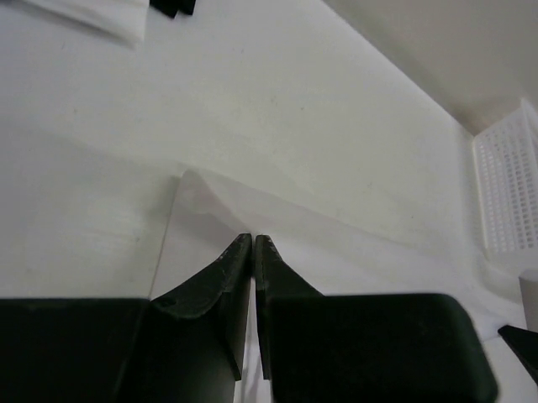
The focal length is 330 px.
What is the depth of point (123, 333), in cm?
3.2
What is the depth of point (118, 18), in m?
0.248
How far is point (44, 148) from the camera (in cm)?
21.8
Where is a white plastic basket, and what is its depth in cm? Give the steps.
Location: (505, 149)
Edge pixels: (505, 117), (505, 266)
Apparent size = 266 - 117 = 149 px
True size: about 28.8 cm
Distance = focal length * true size / apparent size = 330 * 28.8 / 149 = 63.8 cm
